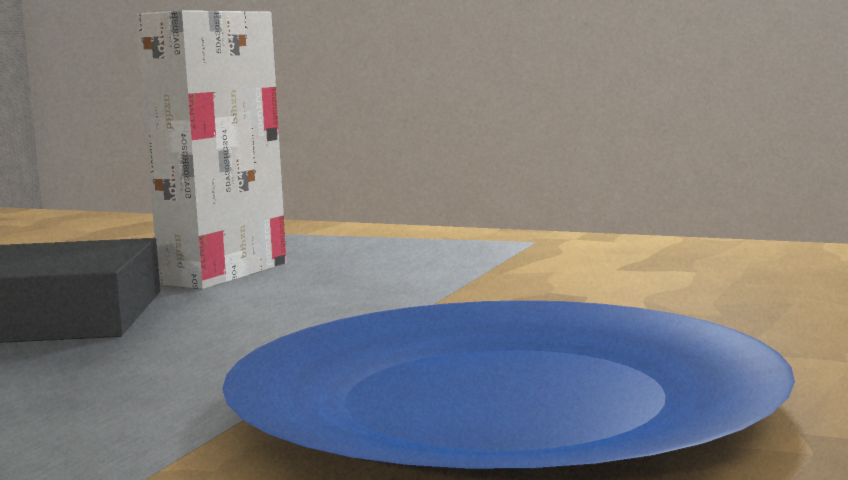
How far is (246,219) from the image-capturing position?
763mm

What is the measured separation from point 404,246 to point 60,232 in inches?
13.54

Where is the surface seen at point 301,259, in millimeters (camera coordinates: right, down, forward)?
(-91, 15, 821)

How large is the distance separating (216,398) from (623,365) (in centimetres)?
18.7

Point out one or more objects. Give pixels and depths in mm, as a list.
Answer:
- box (212, 144): 728 mm

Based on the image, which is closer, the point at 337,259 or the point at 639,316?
the point at 639,316

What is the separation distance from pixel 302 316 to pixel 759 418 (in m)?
0.32

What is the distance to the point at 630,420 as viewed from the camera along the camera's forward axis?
43.5 cm

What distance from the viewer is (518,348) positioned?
0.54 metres

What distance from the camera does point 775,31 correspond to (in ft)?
11.60

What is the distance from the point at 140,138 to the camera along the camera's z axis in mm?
4567

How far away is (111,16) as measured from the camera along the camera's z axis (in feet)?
14.82

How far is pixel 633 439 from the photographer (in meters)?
0.40

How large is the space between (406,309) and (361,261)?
230mm

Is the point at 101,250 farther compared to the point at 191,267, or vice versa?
the point at 191,267

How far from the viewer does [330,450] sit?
0.38 meters

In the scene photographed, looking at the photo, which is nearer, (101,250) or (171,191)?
(101,250)

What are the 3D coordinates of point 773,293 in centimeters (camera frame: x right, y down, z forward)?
(20.9, 3.2, 65.7)
